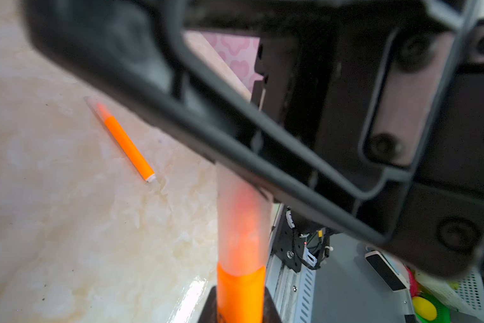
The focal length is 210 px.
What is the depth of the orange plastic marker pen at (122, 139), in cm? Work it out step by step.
True size: about 13.9 cm
Opposite edges: (91, 97), (153, 180)
Apparent size = sqrt((153 - 91)^2 + (180 - 97)^2) = 104 px
Distance from the camera = focal length * true size / apparent size = 210 * 13.9 / 104 = 28.1 cm
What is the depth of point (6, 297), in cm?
17.4
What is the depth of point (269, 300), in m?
0.08
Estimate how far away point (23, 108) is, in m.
0.24
